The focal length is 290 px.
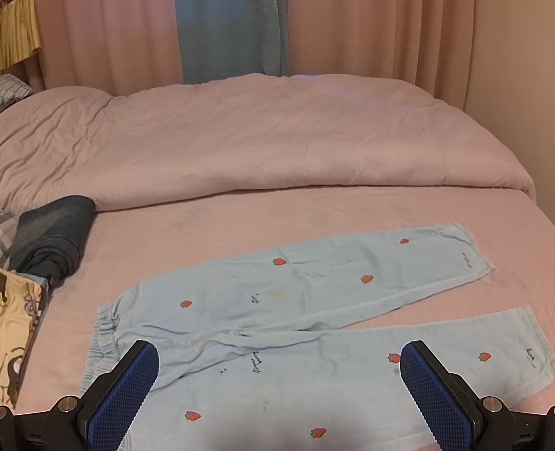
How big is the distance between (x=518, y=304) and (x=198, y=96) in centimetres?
110.0

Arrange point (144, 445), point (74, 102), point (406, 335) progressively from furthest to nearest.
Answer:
1. point (74, 102)
2. point (406, 335)
3. point (144, 445)

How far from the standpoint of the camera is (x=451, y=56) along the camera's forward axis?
1098 millimetres

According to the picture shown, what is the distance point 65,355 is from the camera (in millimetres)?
335

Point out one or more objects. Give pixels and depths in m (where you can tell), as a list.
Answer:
- dark folded garment [52, 238]: 0.439 m
- cartoon-print cloth [1, 326]
- rumpled pink duvet [244, 144]: 0.627 m

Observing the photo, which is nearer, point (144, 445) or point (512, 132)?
point (144, 445)

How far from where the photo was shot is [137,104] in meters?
0.977

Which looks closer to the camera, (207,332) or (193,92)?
(207,332)

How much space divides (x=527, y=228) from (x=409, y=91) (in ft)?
2.303

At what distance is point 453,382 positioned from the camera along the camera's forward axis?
6.8cm

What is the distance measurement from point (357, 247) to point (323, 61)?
3.355 feet

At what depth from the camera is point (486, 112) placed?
43.10 inches

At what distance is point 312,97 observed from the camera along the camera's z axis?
34.19 inches

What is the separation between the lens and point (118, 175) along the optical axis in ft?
1.957

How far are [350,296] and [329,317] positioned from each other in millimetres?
47

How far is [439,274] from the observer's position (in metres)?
0.399

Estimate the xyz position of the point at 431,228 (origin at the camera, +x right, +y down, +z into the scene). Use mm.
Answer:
(282, 0, 483)

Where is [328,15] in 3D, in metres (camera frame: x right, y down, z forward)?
(0.207, -0.900, 0.987)
